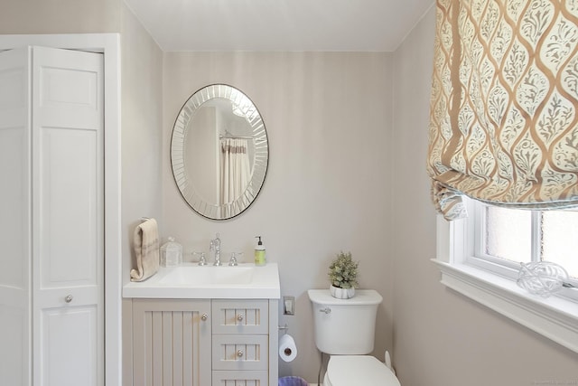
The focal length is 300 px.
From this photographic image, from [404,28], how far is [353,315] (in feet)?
5.57

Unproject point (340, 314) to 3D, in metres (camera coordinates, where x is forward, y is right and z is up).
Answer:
(1.78, 0.31, -0.72)

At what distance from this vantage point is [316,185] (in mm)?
2020

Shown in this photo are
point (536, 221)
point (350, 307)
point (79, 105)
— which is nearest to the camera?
point (536, 221)

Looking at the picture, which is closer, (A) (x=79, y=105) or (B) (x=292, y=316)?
(A) (x=79, y=105)

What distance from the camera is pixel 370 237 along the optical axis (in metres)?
2.02

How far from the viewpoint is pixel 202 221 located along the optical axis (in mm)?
2025

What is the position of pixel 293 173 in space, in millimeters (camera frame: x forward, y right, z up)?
(2020, 27, 134)

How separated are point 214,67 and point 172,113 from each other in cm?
42

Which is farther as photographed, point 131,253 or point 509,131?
point 131,253

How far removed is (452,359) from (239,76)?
195 cm

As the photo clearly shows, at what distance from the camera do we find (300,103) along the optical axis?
2.01m

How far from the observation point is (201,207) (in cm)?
201

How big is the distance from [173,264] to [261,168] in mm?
829

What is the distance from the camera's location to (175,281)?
6.04ft

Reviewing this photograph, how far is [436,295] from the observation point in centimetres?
143

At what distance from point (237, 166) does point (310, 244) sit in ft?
2.35

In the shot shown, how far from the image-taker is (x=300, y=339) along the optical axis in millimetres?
2010

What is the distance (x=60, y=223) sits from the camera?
1.42m

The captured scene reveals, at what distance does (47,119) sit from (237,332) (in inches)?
53.1

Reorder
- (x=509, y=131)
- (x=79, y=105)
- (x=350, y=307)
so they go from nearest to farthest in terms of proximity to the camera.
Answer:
(x=509, y=131) < (x=79, y=105) < (x=350, y=307)

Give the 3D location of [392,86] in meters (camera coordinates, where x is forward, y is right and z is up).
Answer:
(2.01, 0.69, 0.72)

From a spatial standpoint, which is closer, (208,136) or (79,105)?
(79,105)
